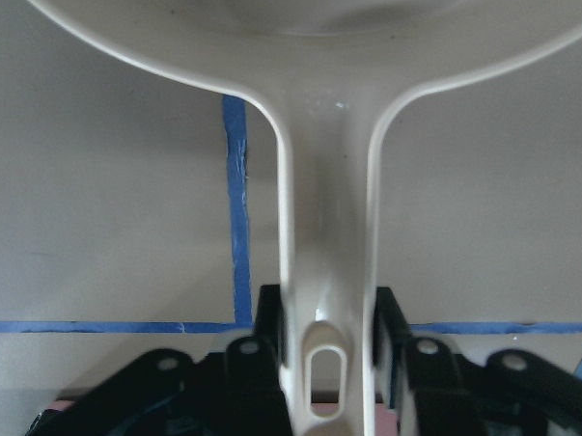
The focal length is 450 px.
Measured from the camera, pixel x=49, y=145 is 0.212 m away.
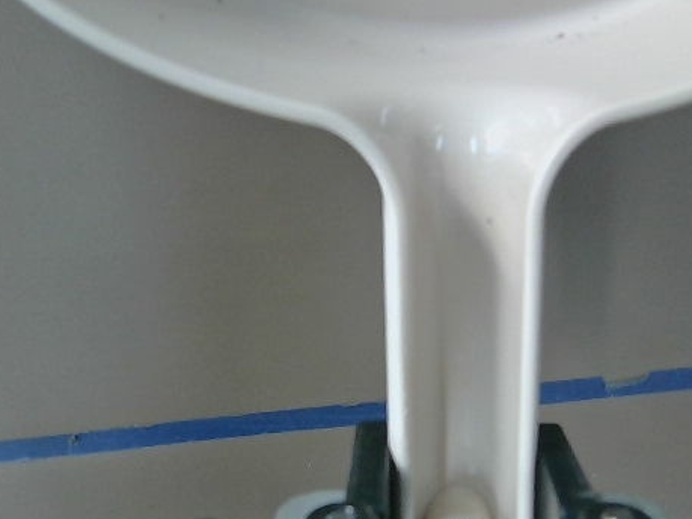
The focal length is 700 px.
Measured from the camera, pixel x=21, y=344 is 0.235 m away.
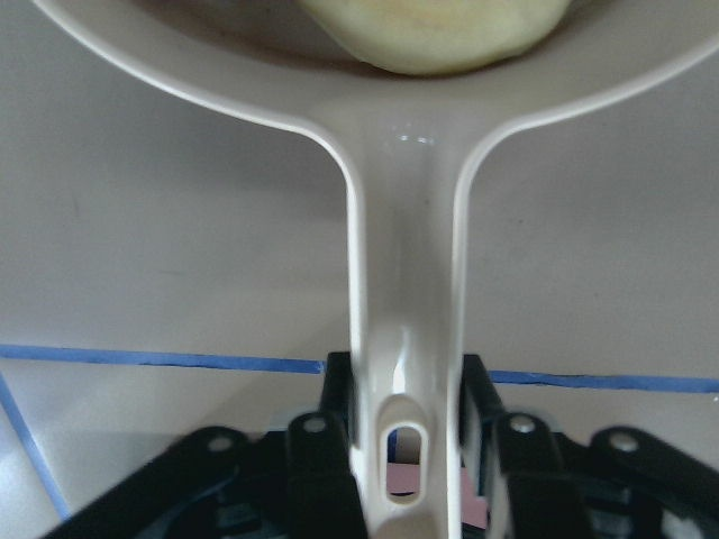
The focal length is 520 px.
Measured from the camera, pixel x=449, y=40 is 0.154 m away.
